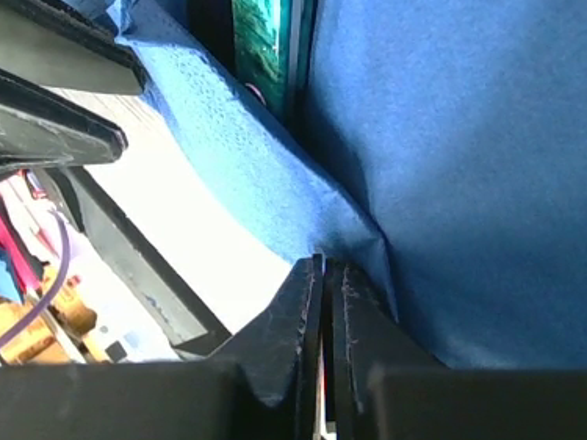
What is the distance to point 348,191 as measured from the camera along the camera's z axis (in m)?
0.126

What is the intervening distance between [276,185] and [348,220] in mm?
19

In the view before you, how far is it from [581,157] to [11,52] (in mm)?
161

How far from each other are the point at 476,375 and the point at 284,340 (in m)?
0.061

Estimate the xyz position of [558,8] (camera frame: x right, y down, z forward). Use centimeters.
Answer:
(3.0, -2.4, 6.6)

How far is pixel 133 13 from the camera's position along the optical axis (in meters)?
0.138

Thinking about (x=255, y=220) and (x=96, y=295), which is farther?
(x=96, y=295)

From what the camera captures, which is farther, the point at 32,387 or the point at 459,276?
the point at 459,276

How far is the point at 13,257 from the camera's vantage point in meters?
0.903

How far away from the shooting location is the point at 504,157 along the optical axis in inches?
3.38

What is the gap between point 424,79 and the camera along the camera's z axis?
89 millimetres

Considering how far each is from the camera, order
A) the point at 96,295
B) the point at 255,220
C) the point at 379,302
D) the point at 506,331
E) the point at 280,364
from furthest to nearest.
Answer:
the point at 96,295, the point at 255,220, the point at 379,302, the point at 506,331, the point at 280,364

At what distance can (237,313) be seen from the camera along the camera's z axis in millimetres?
273

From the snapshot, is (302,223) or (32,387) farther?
(302,223)

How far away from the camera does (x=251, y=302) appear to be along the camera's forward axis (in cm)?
24.6

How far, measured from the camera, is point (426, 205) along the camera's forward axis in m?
0.108

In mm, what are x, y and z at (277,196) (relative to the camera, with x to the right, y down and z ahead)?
(-3, -5, 136)

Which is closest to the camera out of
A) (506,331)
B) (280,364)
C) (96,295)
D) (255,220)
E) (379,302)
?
(280,364)

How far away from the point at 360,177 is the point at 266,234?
0.143ft

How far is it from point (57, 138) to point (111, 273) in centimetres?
38.1

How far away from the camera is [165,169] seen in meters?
0.235

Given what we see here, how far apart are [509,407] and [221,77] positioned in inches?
3.82

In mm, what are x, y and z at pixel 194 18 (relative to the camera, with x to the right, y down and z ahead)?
(-21, -43, 130)
